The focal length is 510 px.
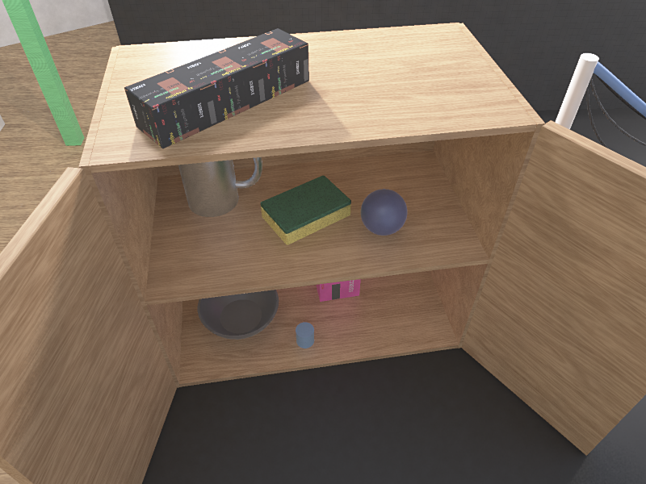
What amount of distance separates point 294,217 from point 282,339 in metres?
0.22

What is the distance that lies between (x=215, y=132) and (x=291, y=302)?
1.277 ft

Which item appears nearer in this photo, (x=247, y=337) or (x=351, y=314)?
(x=247, y=337)

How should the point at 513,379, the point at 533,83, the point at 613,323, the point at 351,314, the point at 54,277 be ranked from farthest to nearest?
1. the point at 533,83
2. the point at 351,314
3. the point at 513,379
4. the point at 613,323
5. the point at 54,277

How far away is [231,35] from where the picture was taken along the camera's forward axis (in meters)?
1.03

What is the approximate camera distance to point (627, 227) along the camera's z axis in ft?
1.48

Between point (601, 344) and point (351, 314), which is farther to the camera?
point (351, 314)

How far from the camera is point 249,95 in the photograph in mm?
479

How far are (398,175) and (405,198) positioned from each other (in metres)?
0.05

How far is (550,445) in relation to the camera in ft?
2.12

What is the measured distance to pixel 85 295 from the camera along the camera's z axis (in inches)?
17.68

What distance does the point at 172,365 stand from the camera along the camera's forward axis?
0.67 m

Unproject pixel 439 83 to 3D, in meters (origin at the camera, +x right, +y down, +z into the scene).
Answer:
(0.120, -0.163, 0.522)

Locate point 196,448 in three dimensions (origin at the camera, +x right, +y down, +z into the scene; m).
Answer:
(-0.160, 0.262, 0.645)

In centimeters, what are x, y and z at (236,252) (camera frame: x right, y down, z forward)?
(-10.5, 1.3, 61.3)

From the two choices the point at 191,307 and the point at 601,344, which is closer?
the point at 601,344

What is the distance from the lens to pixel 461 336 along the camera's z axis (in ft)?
2.38

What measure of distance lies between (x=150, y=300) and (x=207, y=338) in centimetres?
20.2

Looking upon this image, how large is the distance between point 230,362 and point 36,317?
0.37m

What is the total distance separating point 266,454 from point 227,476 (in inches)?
2.10

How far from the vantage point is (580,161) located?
1.498 feet

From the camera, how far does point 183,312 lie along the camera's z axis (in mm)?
781

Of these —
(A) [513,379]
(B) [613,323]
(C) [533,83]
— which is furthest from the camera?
(C) [533,83]
